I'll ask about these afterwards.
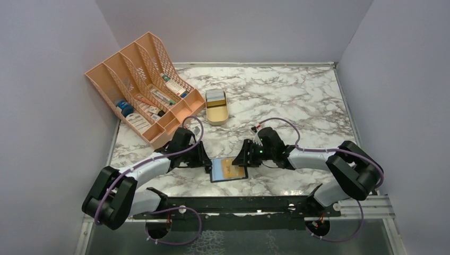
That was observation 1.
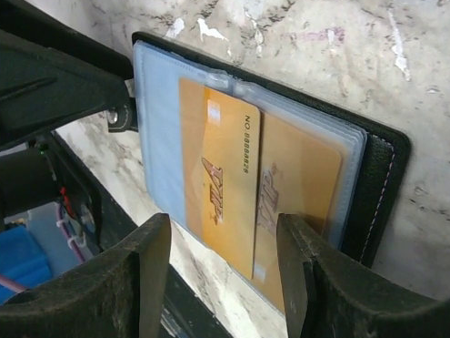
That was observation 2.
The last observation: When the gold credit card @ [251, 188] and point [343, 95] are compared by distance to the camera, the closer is point [343, 95].
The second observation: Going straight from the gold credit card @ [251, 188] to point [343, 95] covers 57 millimeters.
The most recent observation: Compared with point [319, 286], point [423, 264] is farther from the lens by 36 millimeters.
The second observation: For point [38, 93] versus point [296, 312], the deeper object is point [38, 93].
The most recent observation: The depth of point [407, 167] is 116 millimeters.
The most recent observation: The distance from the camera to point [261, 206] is 164 millimeters.
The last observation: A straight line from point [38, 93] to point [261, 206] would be 129 millimeters long.
